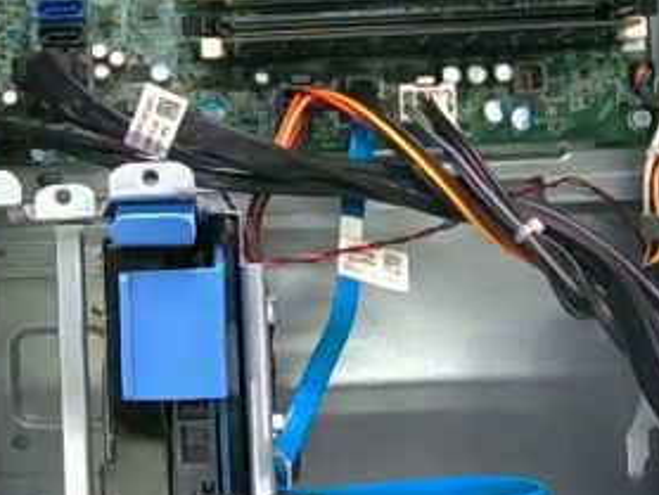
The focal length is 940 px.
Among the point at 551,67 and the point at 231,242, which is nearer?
the point at 231,242

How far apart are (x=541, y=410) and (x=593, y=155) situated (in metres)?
0.095

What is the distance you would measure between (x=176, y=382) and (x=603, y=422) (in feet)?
0.720

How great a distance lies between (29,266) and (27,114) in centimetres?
6.7

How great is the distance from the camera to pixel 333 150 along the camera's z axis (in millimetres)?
328

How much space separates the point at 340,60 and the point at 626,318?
12.7 centimetres

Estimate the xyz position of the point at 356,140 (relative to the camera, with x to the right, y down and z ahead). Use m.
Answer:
(0.008, -0.034, 0.297)

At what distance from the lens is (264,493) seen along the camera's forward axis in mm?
202

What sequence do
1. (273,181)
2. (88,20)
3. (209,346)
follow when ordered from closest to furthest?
(209,346) → (273,181) → (88,20)

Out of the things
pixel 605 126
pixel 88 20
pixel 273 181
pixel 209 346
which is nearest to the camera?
pixel 209 346

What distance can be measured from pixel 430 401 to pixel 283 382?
0.178 feet

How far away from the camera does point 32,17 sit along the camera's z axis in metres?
0.318

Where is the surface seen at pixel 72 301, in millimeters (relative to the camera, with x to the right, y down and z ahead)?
(-53, 11, 189)

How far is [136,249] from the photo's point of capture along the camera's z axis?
0.191m

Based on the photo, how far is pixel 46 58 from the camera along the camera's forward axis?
269mm

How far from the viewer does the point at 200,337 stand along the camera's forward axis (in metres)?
0.190

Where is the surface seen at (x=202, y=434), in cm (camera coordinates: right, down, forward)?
(-2.6, 3.8, 19.5)

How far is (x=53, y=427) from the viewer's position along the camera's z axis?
13.17 inches

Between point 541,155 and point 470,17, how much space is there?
56 mm

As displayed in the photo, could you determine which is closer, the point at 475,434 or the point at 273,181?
the point at 273,181

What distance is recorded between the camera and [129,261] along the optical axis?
0.623 ft

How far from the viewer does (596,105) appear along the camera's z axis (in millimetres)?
344

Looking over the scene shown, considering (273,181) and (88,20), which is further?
(88,20)
